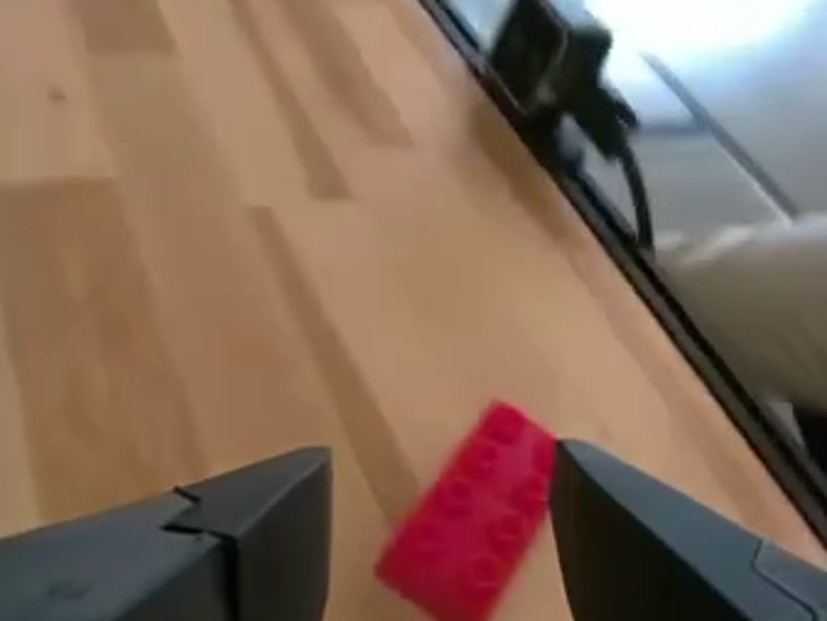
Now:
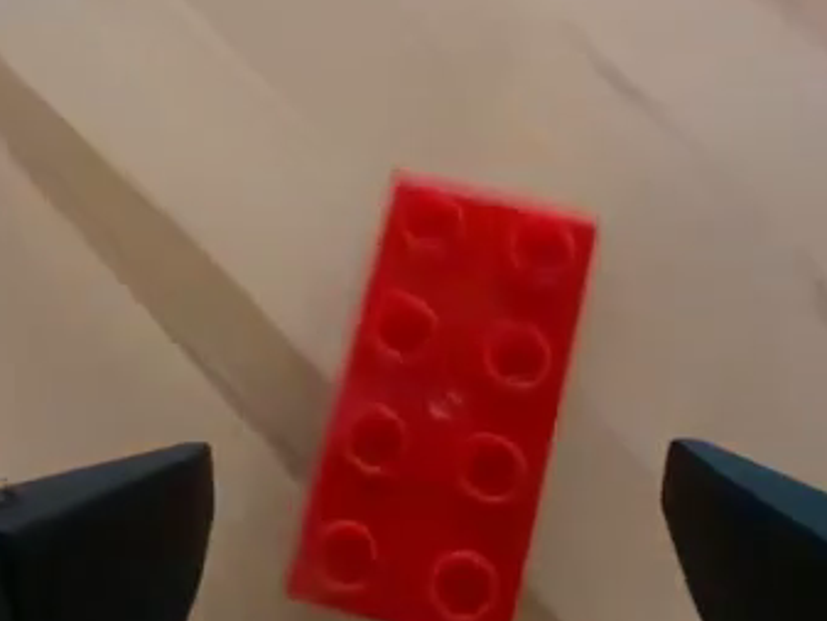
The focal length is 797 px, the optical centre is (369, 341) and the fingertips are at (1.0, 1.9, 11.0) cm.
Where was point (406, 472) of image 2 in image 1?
[449, 542]
